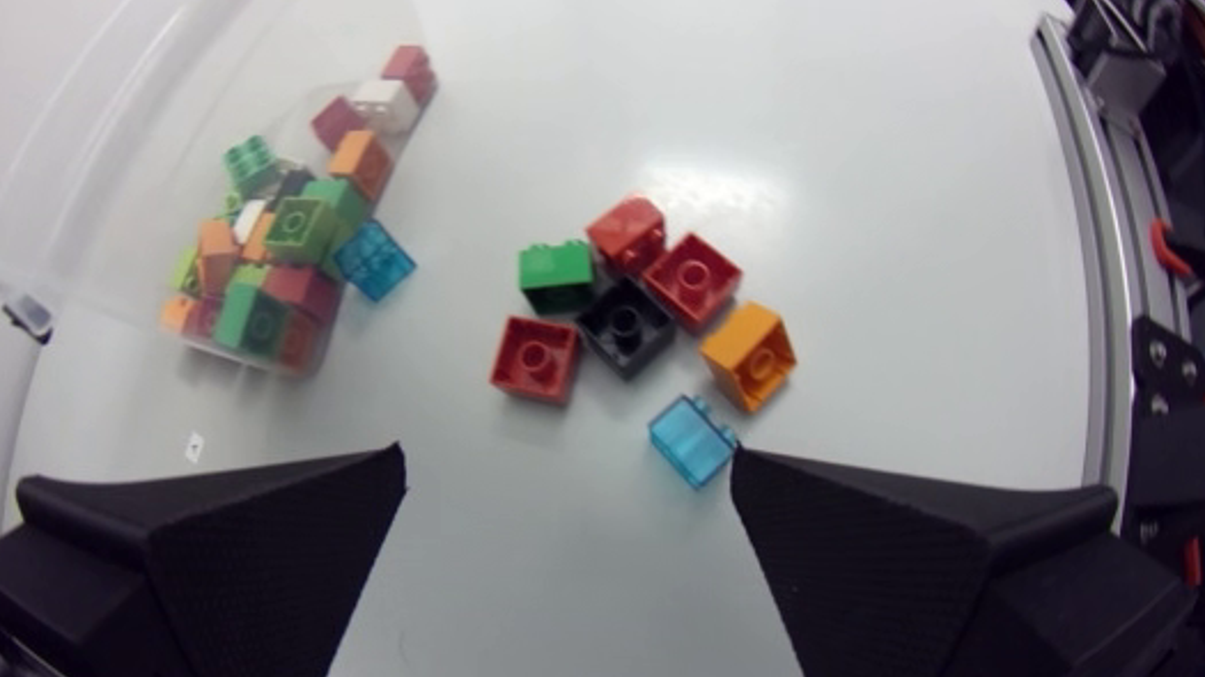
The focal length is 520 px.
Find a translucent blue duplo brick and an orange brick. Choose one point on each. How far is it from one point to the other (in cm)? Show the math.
Translucent blue duplo brick: at (692, 441), depth: about 19.0 cm
Orange brick: at (749, 354), depth: about 19.9 cm
Difference across the image: about 4.1 cm
Depth difference = 19.9 - 19.0 = 0.9 cm
Distance = sqrt(difference across the image^2 + depth difference^2) = sqrt(4.1^2 + 0.9^2) = 4.2 cm
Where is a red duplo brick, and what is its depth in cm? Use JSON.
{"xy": [533, 368], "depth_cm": 22.0}
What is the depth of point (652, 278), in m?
0.23
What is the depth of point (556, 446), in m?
0.23
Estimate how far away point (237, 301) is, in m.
0.21
